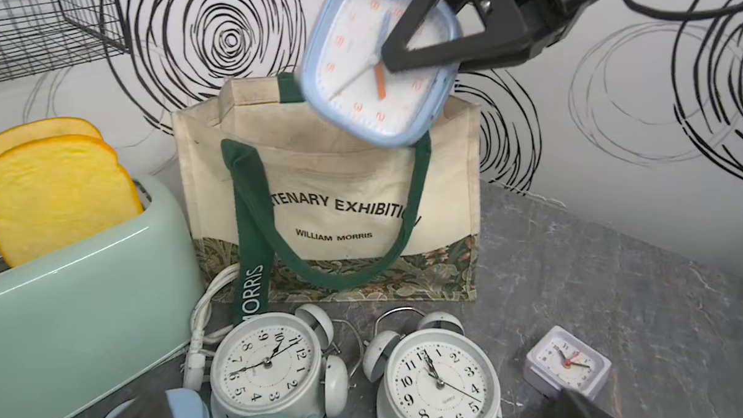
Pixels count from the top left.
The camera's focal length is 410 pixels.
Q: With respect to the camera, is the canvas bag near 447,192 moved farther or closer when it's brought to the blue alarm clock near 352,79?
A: closer
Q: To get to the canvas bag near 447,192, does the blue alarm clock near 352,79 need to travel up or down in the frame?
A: down
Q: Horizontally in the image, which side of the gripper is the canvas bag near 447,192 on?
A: right
